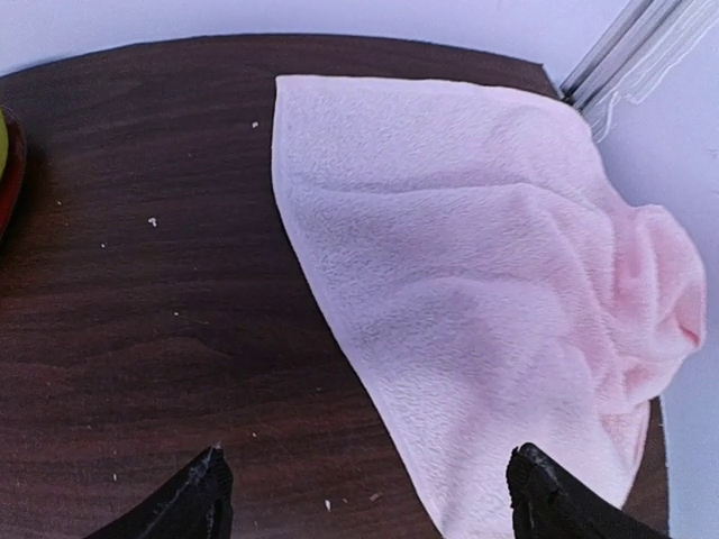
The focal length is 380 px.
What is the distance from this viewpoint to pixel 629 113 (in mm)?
292

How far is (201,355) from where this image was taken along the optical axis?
0.170 metres

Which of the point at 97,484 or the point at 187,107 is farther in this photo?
the point at 187,107

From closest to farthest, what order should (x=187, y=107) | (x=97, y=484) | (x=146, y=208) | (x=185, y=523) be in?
(x=185, y=523)
(x=97, y=484)
(x=146, y=208)
(x=187, y=107)

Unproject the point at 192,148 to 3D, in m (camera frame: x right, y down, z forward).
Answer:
(-0.103, -0.071, 0.205)

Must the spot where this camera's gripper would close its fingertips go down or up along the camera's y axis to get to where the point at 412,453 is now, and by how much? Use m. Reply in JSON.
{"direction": "down", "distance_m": 0.038}

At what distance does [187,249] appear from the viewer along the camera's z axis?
7.30 inches

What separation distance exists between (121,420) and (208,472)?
0.365ft

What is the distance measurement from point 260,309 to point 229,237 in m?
0.042

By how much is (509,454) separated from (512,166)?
180 mm

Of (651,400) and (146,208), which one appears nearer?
(146,208)

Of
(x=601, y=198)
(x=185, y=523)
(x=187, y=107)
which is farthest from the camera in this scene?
(x=601, y=198)

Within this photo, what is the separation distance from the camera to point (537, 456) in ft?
0.260

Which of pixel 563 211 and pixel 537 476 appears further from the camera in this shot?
pixel 563 211

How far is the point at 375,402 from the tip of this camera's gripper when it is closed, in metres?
0.088

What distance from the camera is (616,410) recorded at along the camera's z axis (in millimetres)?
170

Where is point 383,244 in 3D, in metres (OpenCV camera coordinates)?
(0.010, -0.013, 0.208)

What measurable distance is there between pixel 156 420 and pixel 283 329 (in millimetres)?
79

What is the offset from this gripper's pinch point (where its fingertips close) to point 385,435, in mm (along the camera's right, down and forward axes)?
(9, 28, 84)

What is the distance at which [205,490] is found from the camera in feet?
0.242

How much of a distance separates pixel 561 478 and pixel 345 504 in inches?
4.97

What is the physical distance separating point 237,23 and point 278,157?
0.437 feet

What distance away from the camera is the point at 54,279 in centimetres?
16.2

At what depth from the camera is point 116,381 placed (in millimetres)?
155

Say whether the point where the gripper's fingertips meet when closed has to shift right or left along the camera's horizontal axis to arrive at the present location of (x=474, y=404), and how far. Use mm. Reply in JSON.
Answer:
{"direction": "right", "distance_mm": 52}

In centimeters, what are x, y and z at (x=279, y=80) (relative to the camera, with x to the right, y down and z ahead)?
(-5.8, -12.6, 23.1)

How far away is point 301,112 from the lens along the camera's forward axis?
8.84 inches
